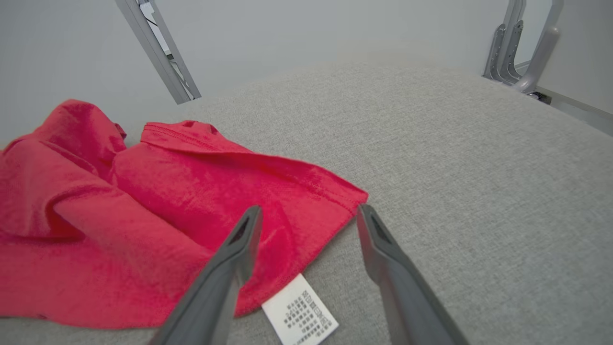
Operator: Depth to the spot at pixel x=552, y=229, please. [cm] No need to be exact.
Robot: 13
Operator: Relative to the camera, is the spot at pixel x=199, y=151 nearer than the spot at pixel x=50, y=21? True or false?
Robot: true
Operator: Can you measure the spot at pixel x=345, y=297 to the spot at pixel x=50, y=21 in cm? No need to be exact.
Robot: 75
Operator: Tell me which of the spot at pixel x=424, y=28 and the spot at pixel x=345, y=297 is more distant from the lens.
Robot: spot at pixel x=424, y=28
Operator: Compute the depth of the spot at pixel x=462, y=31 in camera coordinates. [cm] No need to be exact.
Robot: 71
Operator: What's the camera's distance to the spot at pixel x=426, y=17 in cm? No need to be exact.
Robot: 66
